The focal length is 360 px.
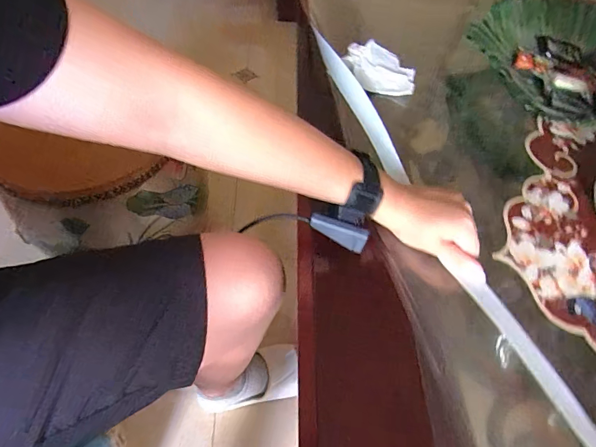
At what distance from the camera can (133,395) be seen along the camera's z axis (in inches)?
14.24

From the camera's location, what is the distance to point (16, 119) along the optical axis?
24.0 cm

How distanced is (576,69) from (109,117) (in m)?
0.698

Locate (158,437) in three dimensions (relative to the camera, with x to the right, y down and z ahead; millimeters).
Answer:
(-260, 404, 702)

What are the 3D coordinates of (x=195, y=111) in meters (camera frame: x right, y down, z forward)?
(-0.077, -0.085, 0.281)

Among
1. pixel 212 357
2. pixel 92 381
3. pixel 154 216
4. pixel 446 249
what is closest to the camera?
pixel 92 381

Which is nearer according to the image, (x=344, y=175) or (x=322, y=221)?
(x=344, y=175)

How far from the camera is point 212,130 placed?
297mm

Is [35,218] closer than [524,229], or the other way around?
[524,229]

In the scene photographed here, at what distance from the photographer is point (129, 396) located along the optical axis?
0.359 metres

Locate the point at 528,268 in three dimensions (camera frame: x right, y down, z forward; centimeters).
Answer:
(27.5, 5.3, 41.7)

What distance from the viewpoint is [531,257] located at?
422 millimetres

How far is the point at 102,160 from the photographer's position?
0.608m

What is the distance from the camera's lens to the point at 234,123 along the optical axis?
30.1 centimetres

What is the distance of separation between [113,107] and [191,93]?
0.174ft

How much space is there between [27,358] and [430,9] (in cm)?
84.8

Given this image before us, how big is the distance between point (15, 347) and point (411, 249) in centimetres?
38.9

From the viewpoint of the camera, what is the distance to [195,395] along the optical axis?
2.421 ft

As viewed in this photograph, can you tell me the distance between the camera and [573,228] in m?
0.446

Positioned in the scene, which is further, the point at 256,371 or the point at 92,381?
the point at 256,371

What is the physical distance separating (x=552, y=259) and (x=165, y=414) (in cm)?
71.3

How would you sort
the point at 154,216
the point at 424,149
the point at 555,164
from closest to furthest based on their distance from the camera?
the point at 555,164 → the point at 424,149 → the point at 154,216

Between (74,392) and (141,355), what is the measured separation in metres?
0.060
